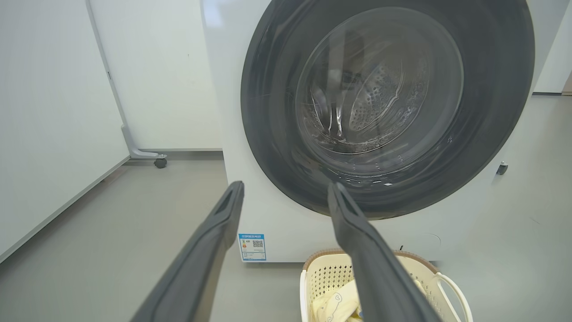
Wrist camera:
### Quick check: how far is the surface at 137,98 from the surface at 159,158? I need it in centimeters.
29.3

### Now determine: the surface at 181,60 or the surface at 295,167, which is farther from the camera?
surface at 181,60

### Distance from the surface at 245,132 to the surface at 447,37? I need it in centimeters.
36.3

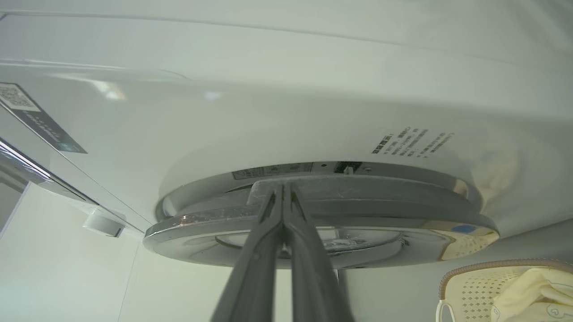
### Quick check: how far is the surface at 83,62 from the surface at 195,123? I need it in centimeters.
5.3

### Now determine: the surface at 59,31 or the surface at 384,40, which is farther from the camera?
surface at 384,40

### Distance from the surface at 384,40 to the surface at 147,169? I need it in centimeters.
18.5

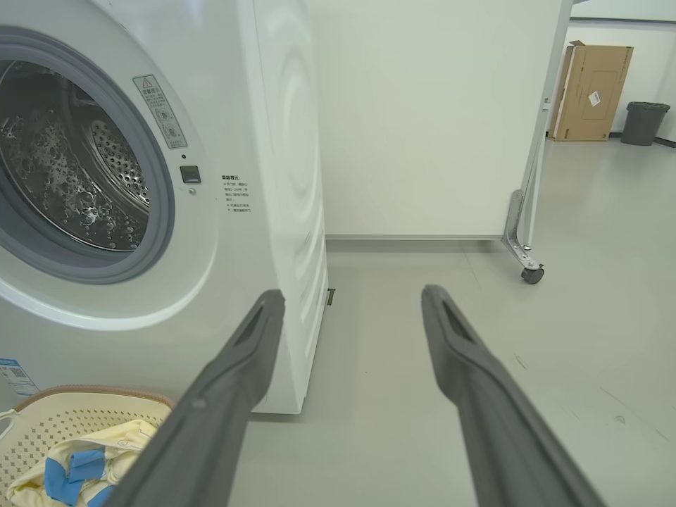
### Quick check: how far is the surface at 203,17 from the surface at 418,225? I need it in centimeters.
88.2

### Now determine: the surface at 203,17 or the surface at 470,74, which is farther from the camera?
surface at 470,74

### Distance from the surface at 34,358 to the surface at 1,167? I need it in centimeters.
32.5

